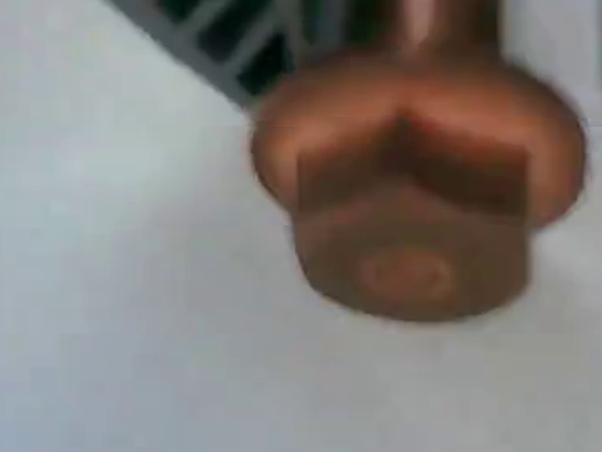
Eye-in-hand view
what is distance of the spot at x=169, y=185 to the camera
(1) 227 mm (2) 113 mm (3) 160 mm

(2) 113 mm

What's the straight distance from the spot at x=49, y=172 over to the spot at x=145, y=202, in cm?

1.4 cm

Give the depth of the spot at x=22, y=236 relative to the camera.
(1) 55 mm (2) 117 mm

(2) 117 mm

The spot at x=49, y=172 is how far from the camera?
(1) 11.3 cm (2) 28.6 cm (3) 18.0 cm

(1) 11.3 cm

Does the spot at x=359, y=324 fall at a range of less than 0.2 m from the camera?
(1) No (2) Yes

(2) Yes

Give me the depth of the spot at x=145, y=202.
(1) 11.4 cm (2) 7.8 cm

(1) 11.4 cm

